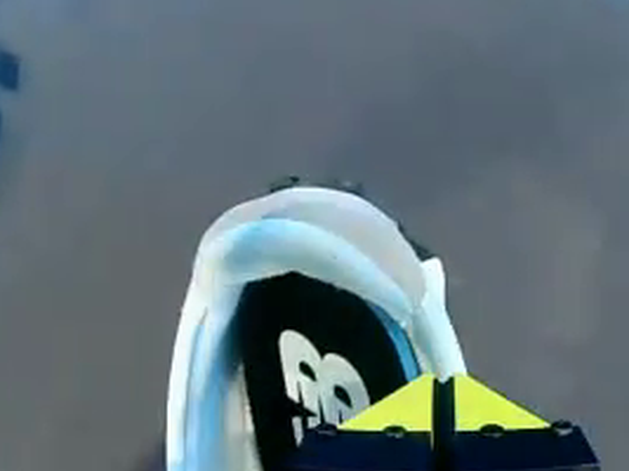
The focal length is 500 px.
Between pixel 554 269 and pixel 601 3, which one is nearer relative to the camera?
pixel 554 269

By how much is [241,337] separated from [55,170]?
0.591 ft

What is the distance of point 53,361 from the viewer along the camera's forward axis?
0.748 ft

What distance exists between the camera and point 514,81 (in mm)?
233

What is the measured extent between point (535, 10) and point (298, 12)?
13.6 centimetres

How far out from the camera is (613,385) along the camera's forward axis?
19.4cm

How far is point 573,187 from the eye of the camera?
0.22m

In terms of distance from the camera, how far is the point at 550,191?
218 mm

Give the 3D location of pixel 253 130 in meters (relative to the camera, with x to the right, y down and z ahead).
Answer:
(-0.031, -0.050, 0.242)

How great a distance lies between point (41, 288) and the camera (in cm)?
23.7

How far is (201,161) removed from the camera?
241 mm

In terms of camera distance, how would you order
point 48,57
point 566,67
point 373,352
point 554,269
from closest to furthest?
1. point 373,352
2. point 554,269
3. point 566,67
4. point 48,57

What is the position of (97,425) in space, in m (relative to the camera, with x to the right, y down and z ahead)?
(-0.112, 0.093, 0.219)

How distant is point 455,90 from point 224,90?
4.69 inches

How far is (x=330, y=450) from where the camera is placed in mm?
84

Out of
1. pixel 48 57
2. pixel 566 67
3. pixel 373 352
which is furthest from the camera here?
pixel 48 57

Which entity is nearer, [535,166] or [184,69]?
[535,166]

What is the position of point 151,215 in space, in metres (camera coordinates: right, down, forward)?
(-0.081, -0.008, 0.238)

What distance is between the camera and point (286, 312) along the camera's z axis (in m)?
0.14

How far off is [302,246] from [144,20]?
22.3cm

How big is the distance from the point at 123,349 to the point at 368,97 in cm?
17.3

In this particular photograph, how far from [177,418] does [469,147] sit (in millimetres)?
177
